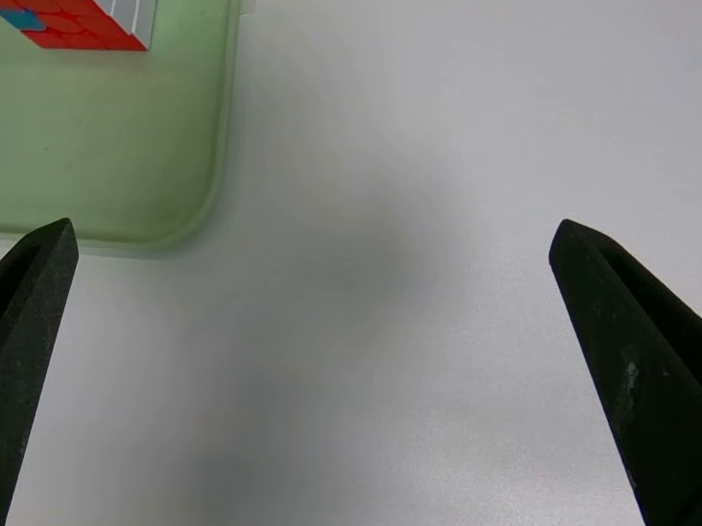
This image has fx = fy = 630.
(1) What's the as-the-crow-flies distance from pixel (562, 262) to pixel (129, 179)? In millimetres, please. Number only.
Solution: 206
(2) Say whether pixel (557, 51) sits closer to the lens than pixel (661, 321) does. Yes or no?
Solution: no
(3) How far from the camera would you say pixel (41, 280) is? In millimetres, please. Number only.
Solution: 94
